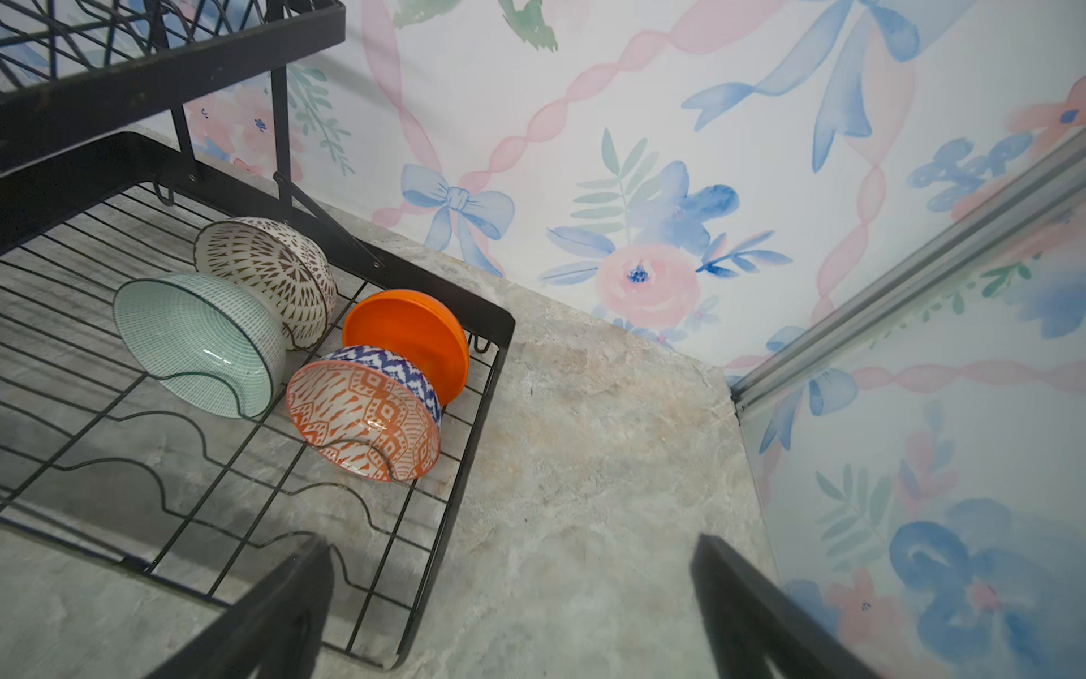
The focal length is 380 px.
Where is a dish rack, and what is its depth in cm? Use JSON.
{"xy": [186, 496], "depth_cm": 26.9}
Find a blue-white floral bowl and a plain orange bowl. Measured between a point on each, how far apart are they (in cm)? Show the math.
Blue-white floral bowl: at (371, 357), depth ≈ 25.5 cm
Plain orange bowl: at (401, 321), depth ≈ 32.9 cm
Offset in the image plane ≈ 2.6 cm
Depth offset = 32.9 − 25.5 = 7.4 cm
Total distance = √(offset in the image plane² + depth offset²) = √(2.6² + 7.4²) = 7.8 cm
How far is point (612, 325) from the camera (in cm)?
55.4
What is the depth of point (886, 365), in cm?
43.8
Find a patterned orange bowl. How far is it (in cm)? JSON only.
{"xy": [360, 416], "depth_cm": 32.7}
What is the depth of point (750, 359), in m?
0.567
